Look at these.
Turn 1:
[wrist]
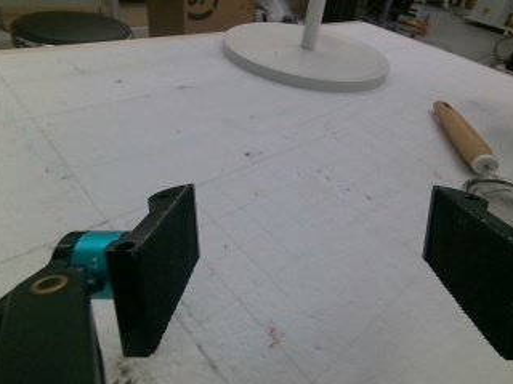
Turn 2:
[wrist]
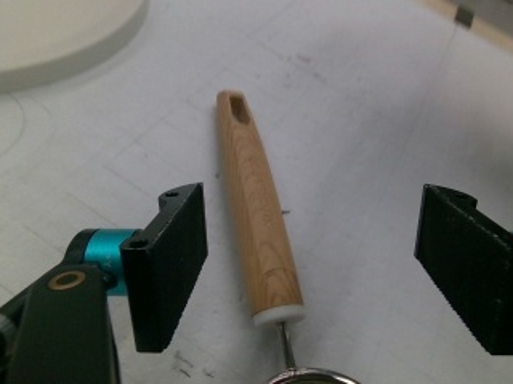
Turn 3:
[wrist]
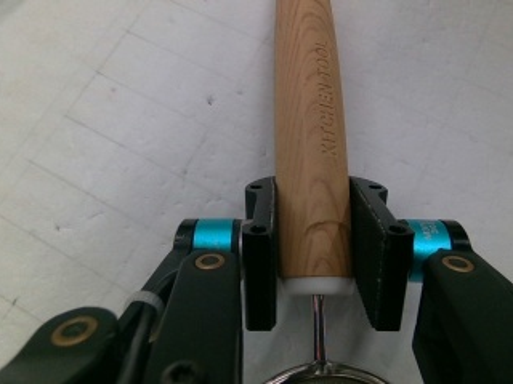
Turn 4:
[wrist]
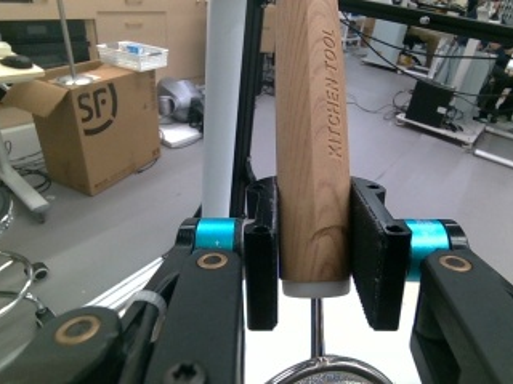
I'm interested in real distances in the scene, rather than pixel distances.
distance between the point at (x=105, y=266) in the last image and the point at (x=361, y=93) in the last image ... 324.7 centimetres
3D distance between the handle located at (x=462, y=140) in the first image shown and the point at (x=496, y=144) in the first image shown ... 6.8 centimetres
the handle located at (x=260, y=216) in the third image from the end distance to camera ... 14.1 centimetres
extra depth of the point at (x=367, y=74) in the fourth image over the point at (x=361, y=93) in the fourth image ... 80.6 centimetres
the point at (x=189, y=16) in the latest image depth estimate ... 289.6 centimetres
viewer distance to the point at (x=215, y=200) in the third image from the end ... 16.4 centimetres
